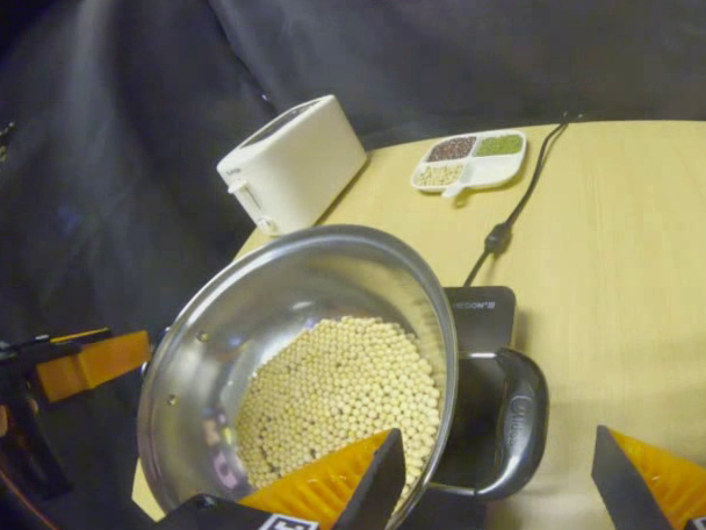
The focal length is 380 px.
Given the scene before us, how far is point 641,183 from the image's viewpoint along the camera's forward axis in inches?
12.92

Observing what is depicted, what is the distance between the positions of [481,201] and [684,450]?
14.47 inches

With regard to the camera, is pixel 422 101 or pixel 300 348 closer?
pixel 300 348

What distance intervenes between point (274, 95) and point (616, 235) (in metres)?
0.682

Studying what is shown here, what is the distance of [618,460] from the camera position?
88mm

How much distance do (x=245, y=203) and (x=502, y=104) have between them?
0.450 m

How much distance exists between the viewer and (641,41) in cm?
33.3

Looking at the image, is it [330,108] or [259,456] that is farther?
[330,108]

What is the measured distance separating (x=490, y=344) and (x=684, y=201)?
30.3cm

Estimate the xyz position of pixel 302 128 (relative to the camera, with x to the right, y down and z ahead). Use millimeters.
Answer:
(-88, -220, 514)

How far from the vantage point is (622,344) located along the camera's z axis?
0.715 ft

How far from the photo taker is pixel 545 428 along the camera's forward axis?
110 mm

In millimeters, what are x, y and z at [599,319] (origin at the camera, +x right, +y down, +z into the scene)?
(193, 49, 245)

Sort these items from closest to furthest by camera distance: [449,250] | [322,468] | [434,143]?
[322,468], [449,250], [434,143]

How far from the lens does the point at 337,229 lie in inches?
10.59

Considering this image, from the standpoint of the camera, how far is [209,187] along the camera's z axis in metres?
0.905

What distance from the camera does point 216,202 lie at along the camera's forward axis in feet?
3.028

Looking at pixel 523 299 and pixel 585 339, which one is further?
pixel 523 299

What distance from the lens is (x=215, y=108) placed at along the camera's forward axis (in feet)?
2.401

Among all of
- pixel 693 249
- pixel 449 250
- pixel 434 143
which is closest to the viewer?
pixel 693 249

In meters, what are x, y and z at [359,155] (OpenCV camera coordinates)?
(0.000, -0.209, 0.616)

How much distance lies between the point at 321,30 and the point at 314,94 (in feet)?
0.499

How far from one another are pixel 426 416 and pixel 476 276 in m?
0.190
